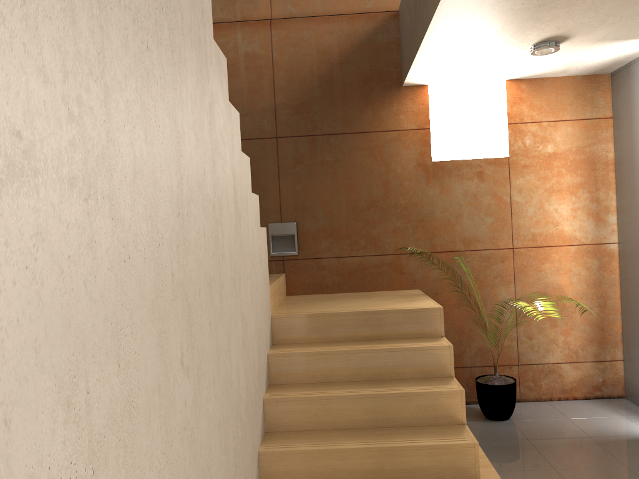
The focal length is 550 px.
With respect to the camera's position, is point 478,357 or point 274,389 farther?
point 478,357

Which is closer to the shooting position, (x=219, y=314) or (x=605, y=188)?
(x=219, y=314)

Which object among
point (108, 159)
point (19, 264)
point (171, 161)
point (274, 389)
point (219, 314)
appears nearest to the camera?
point (19, 264)

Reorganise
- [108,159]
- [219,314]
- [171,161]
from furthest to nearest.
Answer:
[219,314]
[171,161]
[108,159]

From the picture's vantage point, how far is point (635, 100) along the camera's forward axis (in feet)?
12.9

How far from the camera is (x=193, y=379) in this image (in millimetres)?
1597

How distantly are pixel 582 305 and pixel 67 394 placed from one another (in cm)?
423

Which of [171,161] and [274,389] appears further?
[274,389]

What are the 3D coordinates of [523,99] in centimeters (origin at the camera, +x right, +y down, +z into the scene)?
(158, -109, 430)

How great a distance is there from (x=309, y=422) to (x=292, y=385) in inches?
11.1

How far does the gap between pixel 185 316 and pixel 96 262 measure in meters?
0.58

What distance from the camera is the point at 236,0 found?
4.47m

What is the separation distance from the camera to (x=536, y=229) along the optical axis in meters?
4.32

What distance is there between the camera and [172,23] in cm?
158

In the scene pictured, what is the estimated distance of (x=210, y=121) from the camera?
6.57 feet

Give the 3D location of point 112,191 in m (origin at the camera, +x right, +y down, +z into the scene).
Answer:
(-0.41, -0.09, 1.09)

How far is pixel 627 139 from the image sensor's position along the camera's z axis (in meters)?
4.08

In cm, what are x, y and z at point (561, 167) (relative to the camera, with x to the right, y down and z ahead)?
(188, -56, 430)

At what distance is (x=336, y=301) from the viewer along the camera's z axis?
3.89 m

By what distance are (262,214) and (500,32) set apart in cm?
215

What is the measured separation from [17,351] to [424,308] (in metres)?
2.83

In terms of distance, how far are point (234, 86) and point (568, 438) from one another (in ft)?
11.4

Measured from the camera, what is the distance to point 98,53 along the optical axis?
106 cm
